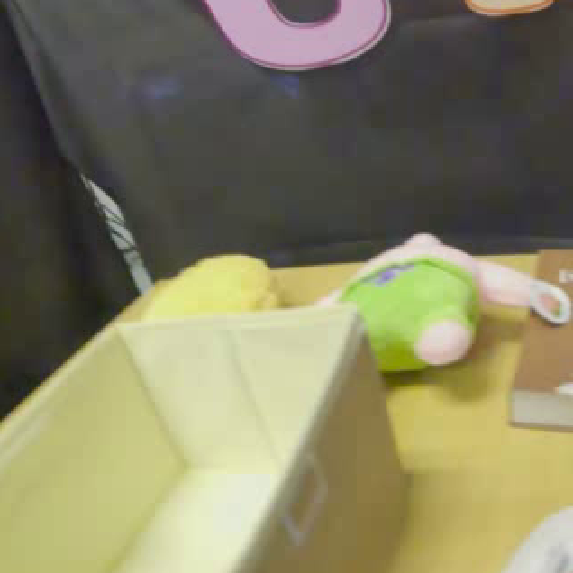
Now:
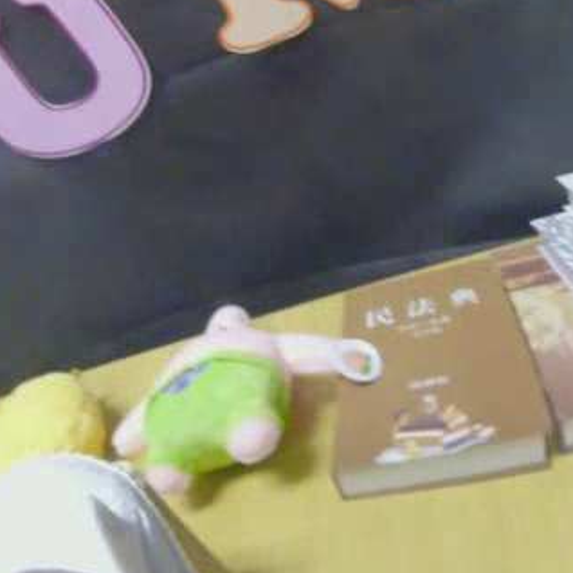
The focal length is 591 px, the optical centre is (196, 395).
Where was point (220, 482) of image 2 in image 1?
[392, 385]
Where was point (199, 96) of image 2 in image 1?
[431, 45]
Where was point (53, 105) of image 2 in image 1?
[290, 22]
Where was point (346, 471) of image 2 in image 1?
[524, 395]
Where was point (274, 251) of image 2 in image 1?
[469, 206]
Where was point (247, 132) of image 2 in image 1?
[478, 87]
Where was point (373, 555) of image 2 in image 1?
[529, 481]
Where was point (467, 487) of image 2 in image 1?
out of view
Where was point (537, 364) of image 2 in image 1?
out of view
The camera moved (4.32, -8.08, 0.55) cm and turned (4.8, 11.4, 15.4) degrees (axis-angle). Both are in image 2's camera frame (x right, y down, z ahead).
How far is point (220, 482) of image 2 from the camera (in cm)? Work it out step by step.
In image 1: (392, 385)
Lens distortion: too large to triangulate
Estimated depth ≈ 49.8 cm
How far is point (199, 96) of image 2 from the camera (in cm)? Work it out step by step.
In image 1: (431, 45)
Lens distortion: too large to triangulate
Estimated depth ≈ 64.5 cm
